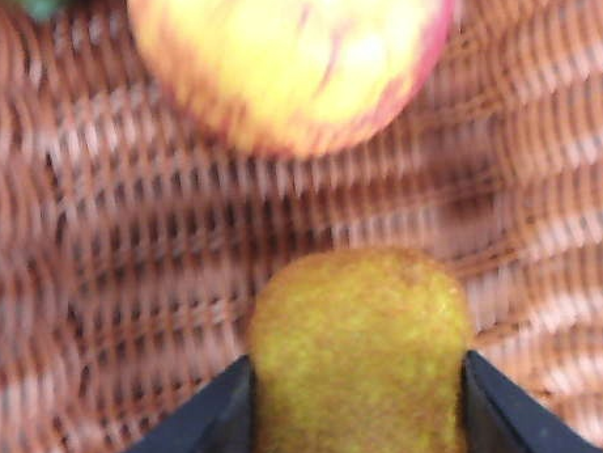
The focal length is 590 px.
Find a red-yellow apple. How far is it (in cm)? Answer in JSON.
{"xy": [291, 18], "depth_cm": 11.1}
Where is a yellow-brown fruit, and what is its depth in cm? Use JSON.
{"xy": [357, 437], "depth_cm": 11.0}
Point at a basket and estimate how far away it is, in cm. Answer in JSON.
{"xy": [587, 242], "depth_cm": 16.0}
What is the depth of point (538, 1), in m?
0.163
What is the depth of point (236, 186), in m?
0.174
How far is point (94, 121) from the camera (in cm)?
17.0
